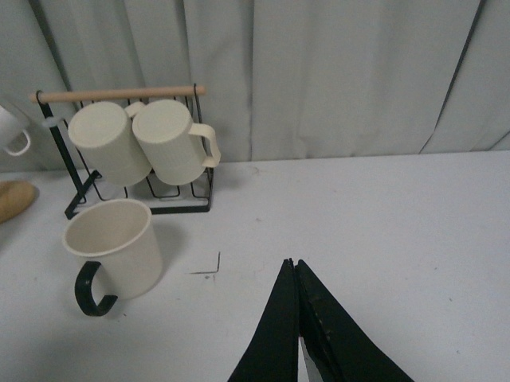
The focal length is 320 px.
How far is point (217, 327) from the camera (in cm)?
34.6
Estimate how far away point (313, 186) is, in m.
0.574
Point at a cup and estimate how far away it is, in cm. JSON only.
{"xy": [110, 236], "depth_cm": 39.9}
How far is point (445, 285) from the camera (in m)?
0.386
